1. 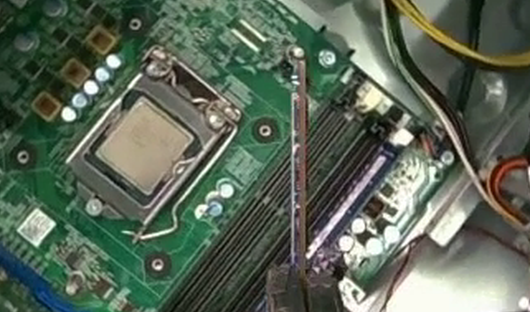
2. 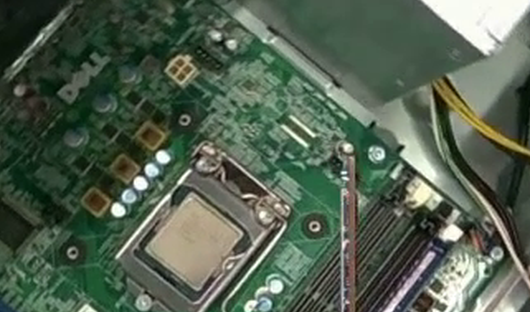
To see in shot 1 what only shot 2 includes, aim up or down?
up
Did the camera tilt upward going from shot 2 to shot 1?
no
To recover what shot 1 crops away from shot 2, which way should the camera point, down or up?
up
